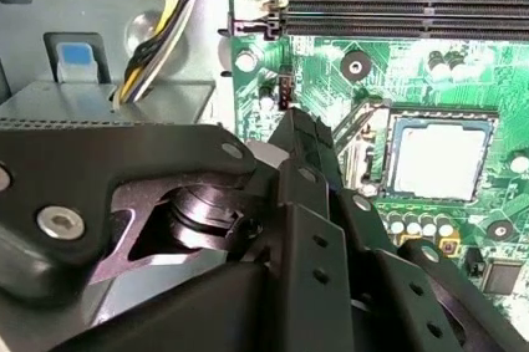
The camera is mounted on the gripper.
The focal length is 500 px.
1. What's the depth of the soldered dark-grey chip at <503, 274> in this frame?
24.7 cm.
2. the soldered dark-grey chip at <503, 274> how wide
Roughly 1.6 cm.
